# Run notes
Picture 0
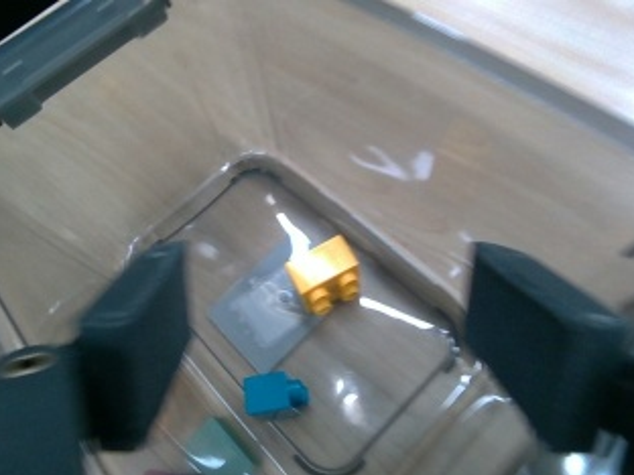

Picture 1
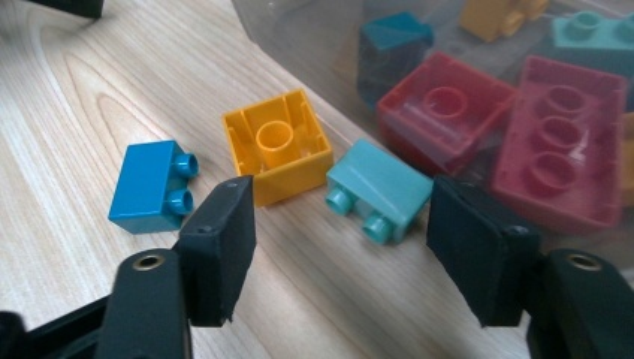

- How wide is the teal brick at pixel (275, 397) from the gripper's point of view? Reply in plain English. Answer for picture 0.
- The teal brick at pixel (275, 397) has a width of 18 mm.
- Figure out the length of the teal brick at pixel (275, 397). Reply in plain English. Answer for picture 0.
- Measured end to end, the teal brick at pixel (275, 397) is approximately 29 mm.
